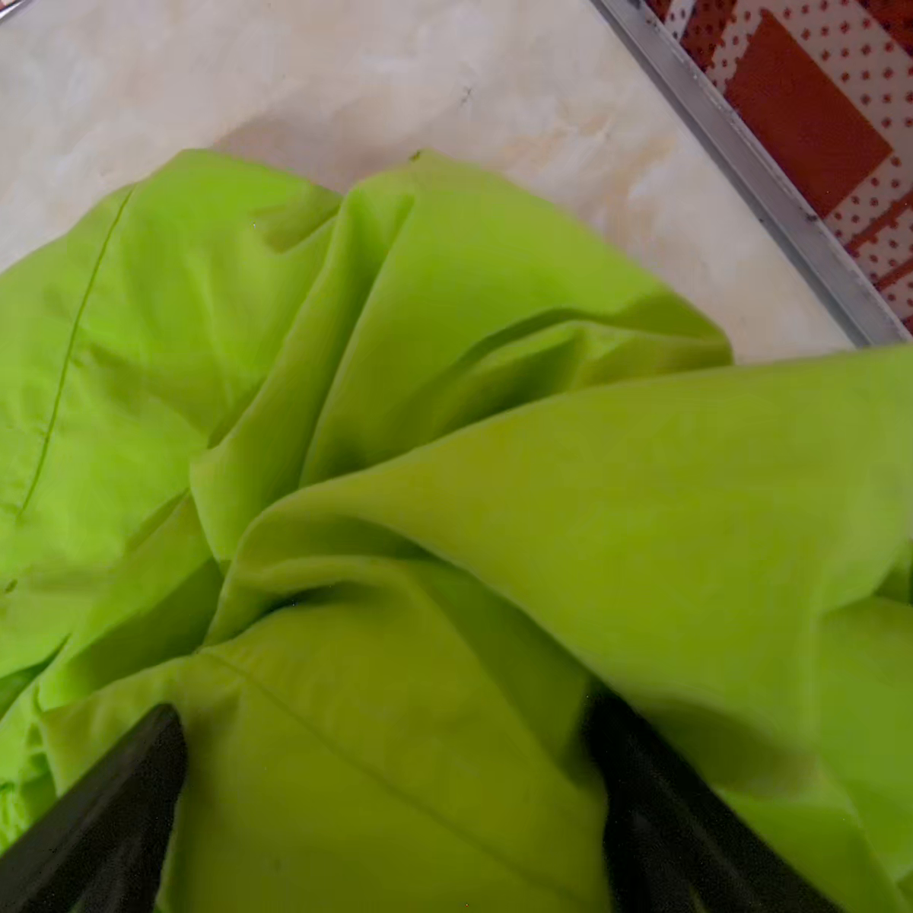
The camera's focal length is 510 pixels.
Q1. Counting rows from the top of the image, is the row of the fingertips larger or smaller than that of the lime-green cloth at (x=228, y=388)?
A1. Larger.

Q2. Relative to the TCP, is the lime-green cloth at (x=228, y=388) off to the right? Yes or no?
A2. No.

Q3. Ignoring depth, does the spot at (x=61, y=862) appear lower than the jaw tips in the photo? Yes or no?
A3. Yes.

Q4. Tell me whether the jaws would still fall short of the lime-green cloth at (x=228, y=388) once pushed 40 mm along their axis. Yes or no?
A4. Yes.

